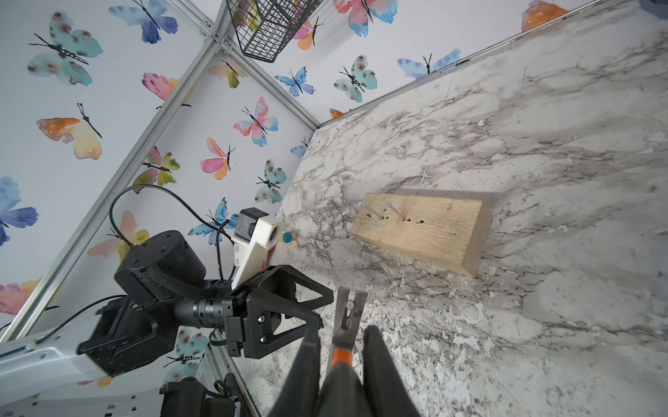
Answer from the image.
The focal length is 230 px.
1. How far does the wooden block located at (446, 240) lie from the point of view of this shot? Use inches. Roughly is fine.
Around 11 in.
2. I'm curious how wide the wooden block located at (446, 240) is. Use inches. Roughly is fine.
roughly 3 in
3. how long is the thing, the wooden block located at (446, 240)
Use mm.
around 189 mm
